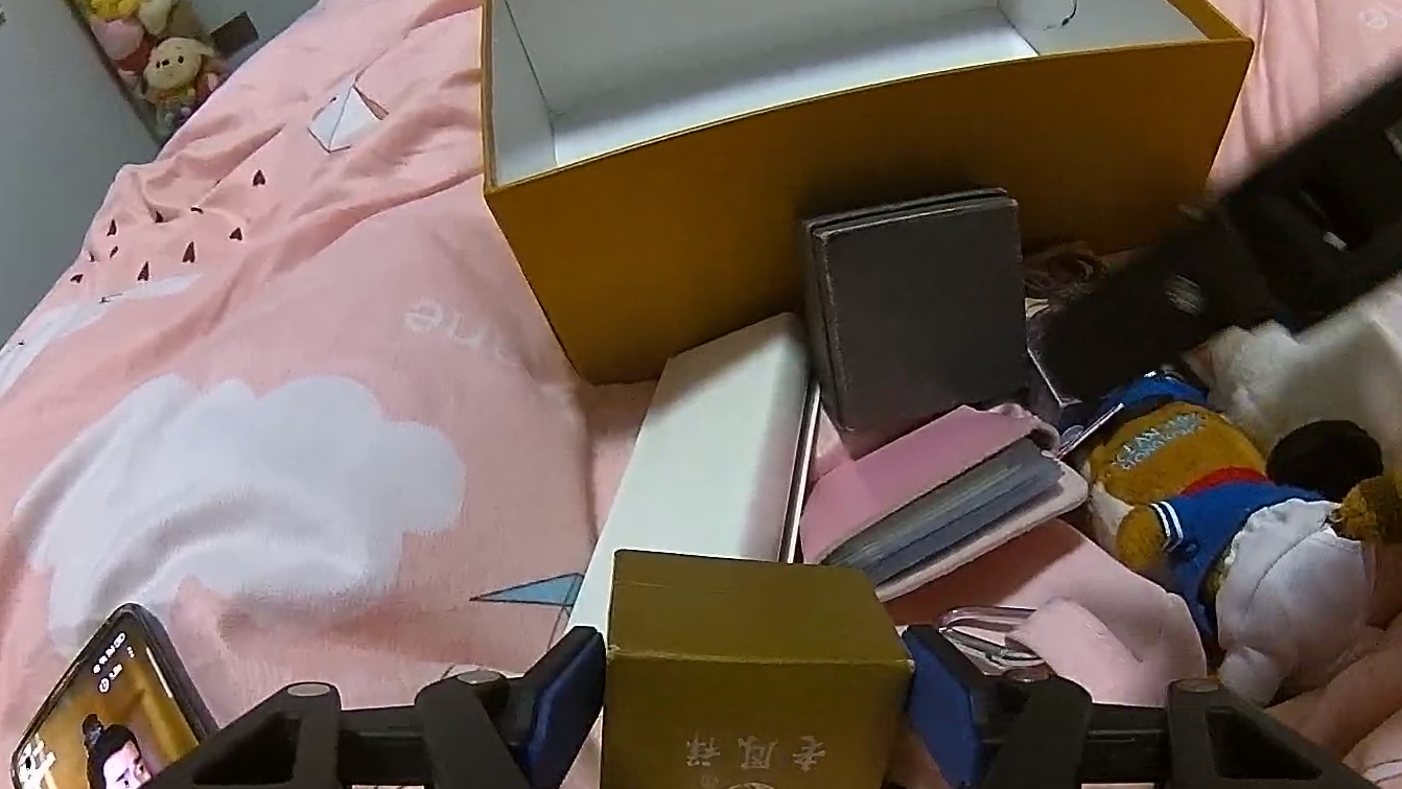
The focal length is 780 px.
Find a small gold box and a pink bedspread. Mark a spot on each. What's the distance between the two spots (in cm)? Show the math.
Small gold box: at (753, 681), depth ≈ 13.2 cm
Pink bedspread: at (295, 413), depth ≈ 21.2 cm
Difference in the image plane ≈ 15.3 cm
Depth difference = 21.2 - 13.2 = 8.0 cm
Total distance = √(difference in the image plane² + depth difference²) = √(15.3² + 8.0²) = 17.3 cm
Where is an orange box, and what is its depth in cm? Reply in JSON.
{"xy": [713, 68], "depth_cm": 42.9}
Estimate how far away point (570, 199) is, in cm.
24.0
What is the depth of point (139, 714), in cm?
13.8
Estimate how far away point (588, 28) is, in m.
0.385
